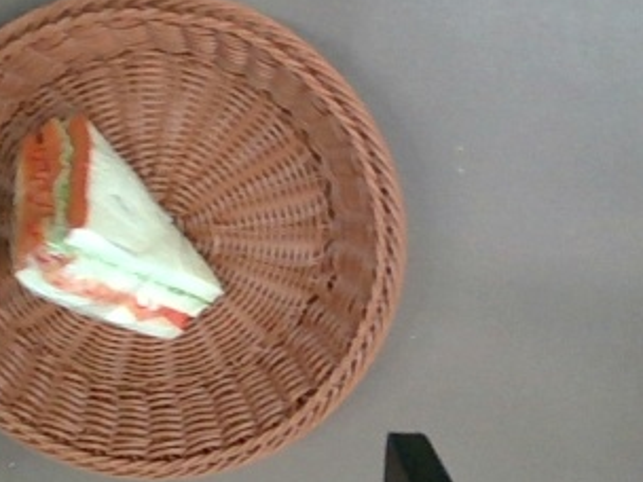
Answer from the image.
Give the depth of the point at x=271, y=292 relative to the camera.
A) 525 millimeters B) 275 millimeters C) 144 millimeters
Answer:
A)
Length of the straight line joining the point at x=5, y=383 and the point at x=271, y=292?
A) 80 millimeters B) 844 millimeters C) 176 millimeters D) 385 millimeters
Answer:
C)
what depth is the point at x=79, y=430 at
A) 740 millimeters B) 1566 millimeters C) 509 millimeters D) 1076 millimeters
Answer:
C)
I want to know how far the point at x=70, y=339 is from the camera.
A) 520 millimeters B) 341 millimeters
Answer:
A)
